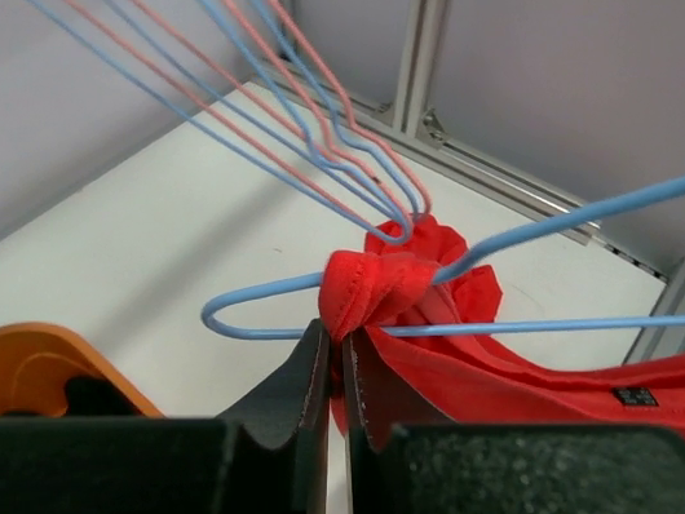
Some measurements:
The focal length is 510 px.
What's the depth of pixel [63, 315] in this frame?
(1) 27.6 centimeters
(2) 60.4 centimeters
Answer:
(2)
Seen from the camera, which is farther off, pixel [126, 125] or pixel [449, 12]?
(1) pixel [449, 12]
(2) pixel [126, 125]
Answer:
(2)
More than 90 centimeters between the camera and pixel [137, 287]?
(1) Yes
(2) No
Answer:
(2)
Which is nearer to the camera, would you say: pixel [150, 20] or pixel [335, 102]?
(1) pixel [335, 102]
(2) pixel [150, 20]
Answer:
(2)
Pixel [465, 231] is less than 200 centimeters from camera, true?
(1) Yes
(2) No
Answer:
(1)
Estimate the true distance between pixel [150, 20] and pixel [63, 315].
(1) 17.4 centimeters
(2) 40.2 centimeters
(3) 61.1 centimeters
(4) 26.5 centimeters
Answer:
(2)
